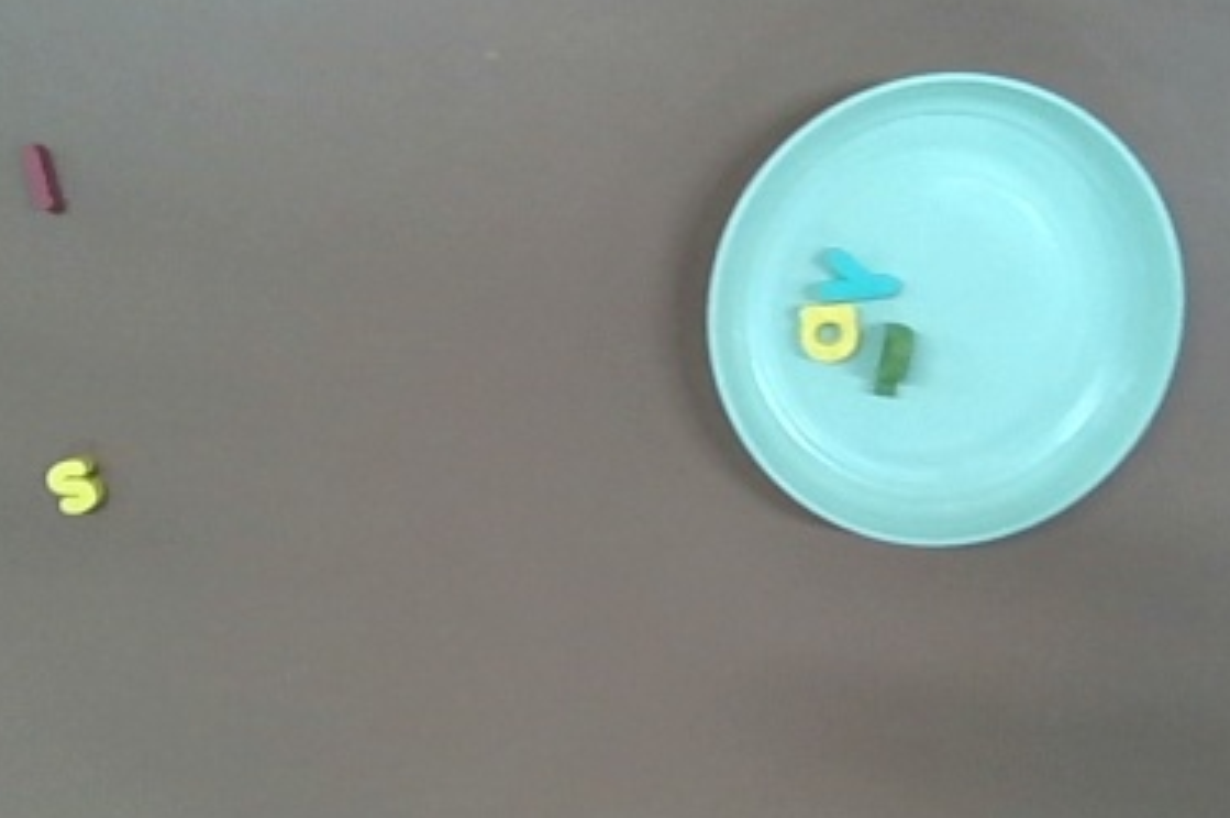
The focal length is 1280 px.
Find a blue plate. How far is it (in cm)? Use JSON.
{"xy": [981, 189], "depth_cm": 54.1}
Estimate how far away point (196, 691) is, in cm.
61.2
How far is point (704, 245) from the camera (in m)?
0.555
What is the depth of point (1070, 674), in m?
0.600
